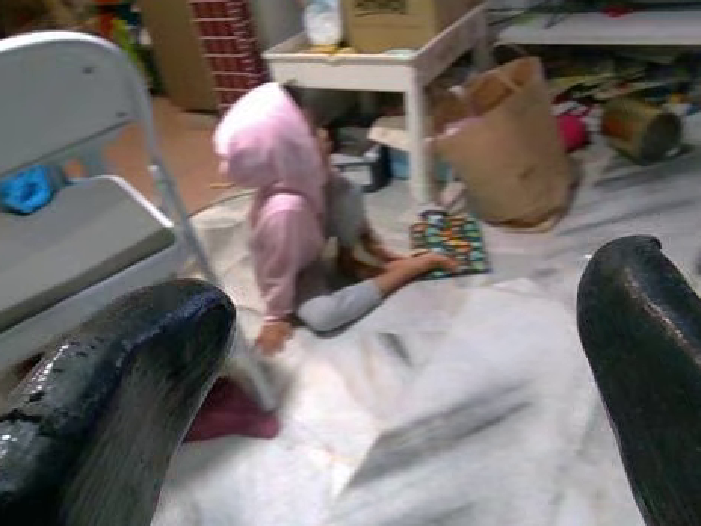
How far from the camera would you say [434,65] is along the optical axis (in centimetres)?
146.0

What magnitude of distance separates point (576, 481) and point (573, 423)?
10.2 cm

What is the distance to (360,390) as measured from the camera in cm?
110.3

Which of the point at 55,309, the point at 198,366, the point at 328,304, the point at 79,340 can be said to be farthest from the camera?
the point at 328,304

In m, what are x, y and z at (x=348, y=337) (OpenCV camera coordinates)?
(-0.005, 0.150, 1.220)

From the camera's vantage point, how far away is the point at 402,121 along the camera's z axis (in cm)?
156.7

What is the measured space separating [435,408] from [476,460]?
0.396 feet

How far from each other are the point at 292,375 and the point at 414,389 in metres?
0.241

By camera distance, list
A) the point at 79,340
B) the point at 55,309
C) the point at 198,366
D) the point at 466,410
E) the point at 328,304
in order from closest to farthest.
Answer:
the point at 79,340
the point at 198,366
the point at 55,309
the point at 466,410
the point at 328,304

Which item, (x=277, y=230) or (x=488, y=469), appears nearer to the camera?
(x=488, y=469)

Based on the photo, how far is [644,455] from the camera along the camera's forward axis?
8.1 centimetres

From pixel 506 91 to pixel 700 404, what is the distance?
140.3cm

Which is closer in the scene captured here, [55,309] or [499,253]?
[55,309]

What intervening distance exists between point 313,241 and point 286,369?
0.257 m

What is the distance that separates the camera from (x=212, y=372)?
9.5cm

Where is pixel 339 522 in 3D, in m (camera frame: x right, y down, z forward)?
(-0.017, 0.389, 0.905)

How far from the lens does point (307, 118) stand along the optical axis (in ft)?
3.606

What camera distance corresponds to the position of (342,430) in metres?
1.038

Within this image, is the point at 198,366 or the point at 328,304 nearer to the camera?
the point at 198,366

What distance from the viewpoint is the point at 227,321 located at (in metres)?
0.101

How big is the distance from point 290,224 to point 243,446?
0.405 meters

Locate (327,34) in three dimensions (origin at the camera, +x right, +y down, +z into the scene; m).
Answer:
(-0.063, -0.602, 1.624)

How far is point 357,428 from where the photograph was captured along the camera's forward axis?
1.035m
